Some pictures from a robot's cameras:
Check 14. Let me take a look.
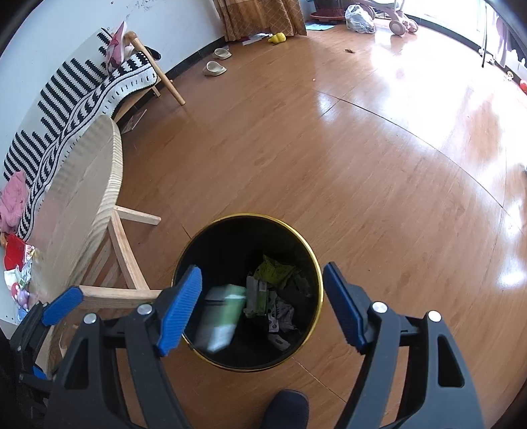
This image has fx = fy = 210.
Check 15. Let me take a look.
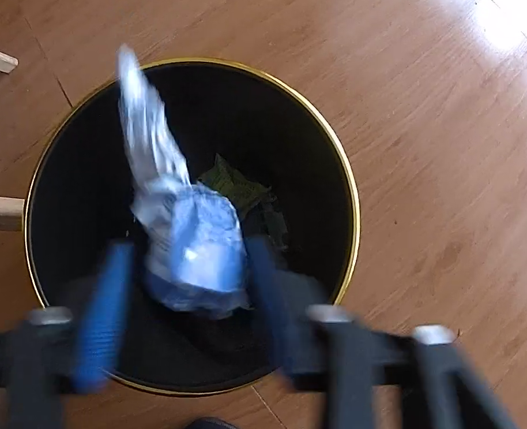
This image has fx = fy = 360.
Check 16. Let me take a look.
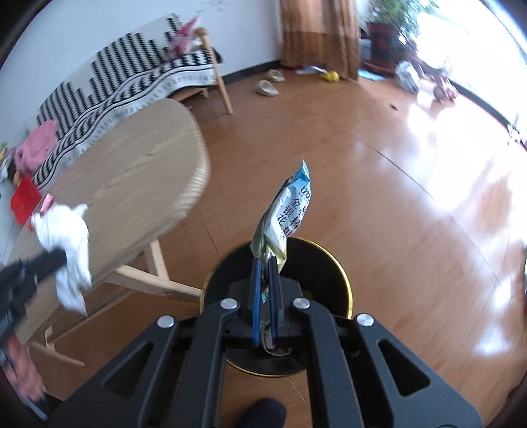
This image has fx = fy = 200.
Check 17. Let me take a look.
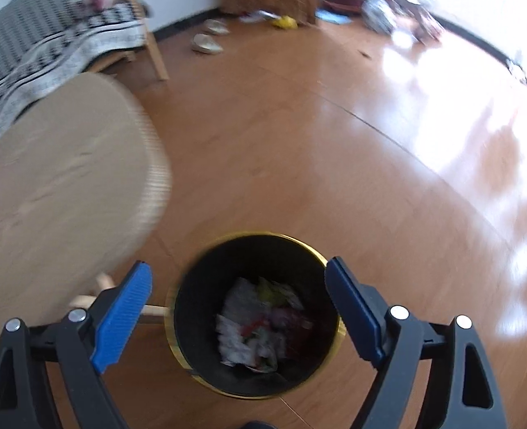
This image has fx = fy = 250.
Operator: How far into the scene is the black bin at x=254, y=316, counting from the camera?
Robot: 486 millimetres
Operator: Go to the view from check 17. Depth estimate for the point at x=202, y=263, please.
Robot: 364 millimetres
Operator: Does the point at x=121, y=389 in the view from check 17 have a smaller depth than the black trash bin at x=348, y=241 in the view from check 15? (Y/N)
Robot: N
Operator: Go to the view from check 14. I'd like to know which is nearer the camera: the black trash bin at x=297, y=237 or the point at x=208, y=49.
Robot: The black trash bin at x=297, y=237
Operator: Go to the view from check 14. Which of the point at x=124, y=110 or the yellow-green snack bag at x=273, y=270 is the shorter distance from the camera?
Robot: The yellow-green snack bag at x=273, y=270
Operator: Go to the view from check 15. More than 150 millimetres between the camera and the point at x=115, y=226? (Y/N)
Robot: Y
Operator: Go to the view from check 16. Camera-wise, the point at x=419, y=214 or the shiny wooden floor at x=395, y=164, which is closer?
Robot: The point at x=419, y=214
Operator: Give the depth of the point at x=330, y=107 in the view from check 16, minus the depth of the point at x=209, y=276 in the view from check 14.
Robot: 689 millimetres
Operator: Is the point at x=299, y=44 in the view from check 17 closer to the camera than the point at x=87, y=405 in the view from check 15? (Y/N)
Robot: N
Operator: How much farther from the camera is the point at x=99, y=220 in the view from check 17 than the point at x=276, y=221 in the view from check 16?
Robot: 54 millimetres
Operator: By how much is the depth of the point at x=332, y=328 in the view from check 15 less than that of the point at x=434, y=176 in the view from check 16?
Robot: 573 millimetres
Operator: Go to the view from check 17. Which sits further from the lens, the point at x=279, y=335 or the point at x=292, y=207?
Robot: The point at x=292, y=207
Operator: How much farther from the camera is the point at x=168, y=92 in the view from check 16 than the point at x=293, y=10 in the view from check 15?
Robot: 328 millimetres
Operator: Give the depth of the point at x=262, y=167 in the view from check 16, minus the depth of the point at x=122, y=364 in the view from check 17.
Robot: 365 millimetres
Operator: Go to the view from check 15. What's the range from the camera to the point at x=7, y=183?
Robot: 498 millimetres
